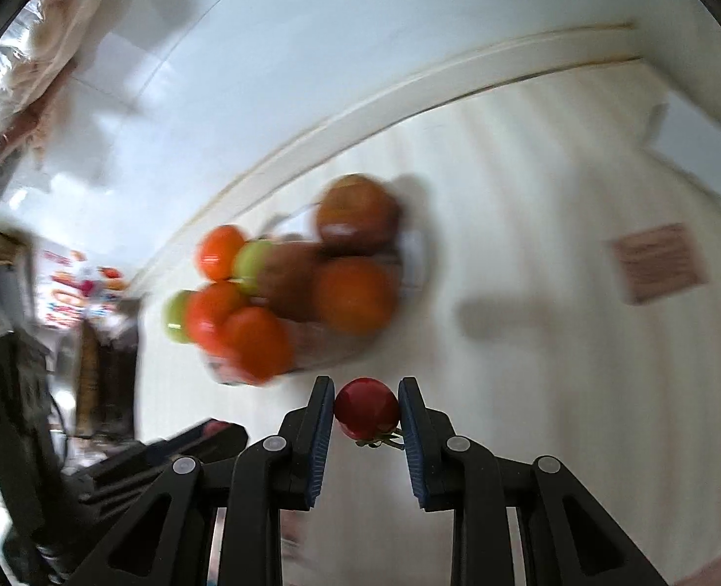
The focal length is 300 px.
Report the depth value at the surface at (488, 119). 9.3 inches.
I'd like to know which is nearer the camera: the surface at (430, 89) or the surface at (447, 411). The surface at (447, 411).
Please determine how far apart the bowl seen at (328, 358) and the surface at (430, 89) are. 11.2 inches.
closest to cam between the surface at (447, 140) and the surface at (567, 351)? The surface at (567, 351).
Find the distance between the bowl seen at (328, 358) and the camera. 9.7 inches.
